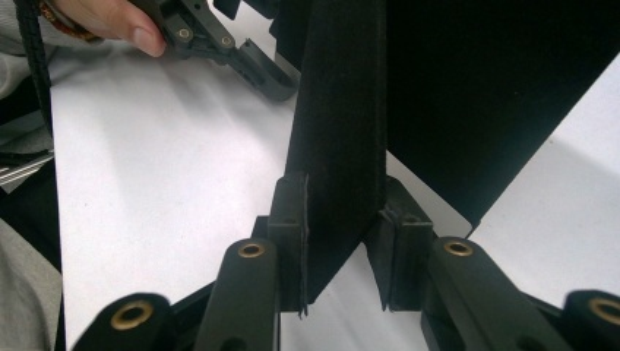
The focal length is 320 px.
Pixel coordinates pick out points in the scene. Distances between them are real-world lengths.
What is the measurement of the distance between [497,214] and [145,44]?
0.699 feet

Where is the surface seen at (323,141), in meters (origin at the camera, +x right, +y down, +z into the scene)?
(0.005, -0.011, 0.099)

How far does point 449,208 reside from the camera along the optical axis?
153mm

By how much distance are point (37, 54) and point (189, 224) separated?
195mm

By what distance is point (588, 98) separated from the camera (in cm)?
19.2

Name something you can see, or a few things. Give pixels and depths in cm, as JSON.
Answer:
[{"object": "strut", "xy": [339, 110], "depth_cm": 9.3}]

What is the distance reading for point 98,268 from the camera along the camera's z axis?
0.153m

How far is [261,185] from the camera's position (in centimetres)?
17.5

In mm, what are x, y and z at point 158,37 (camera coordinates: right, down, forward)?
(-88, -82, 185)

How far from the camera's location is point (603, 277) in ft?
0.429

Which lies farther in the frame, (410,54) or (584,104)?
(584,104)

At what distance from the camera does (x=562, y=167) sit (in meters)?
0.164

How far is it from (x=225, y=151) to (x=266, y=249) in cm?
13.3

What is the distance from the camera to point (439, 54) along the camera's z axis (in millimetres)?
124

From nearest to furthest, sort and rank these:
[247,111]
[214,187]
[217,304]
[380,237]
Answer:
[217,304] → [380,237] → [214,187] → [247,111]

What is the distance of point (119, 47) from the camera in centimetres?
27.4

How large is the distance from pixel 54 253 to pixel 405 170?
0.268 metres

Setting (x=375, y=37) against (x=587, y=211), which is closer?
(x=375, y=37)
